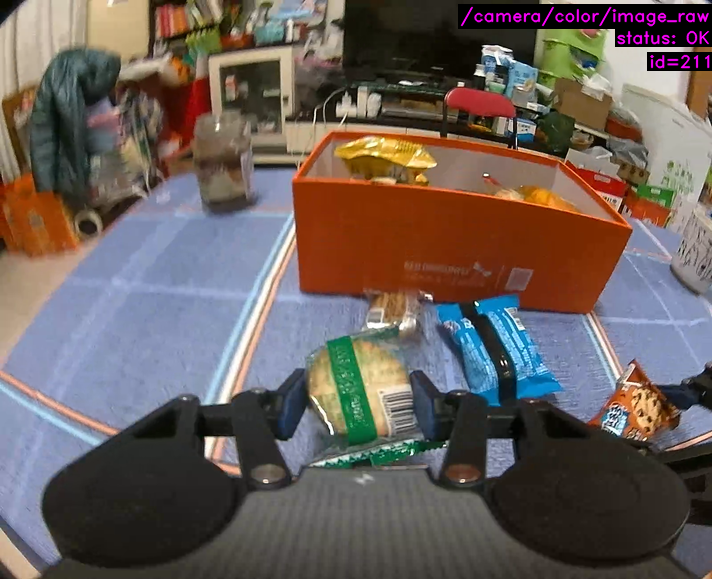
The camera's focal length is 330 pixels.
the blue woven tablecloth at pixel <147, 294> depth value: 282 millimeters.
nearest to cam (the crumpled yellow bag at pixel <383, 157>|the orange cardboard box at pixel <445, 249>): The orange cardboard box.
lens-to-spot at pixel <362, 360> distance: 150 millimeters.
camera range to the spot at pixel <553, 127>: 1218 millimeters.
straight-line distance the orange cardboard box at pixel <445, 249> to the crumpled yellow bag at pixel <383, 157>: 112 millimeters.
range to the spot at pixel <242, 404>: 92 millimeters.
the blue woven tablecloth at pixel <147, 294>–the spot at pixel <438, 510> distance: 331 millimeters.
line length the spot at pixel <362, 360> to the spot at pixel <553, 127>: 1598 millimeters.
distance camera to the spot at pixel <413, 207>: 228 millimeters.
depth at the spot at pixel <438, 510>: 50 millimeters.
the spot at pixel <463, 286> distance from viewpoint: 270 millimeters.
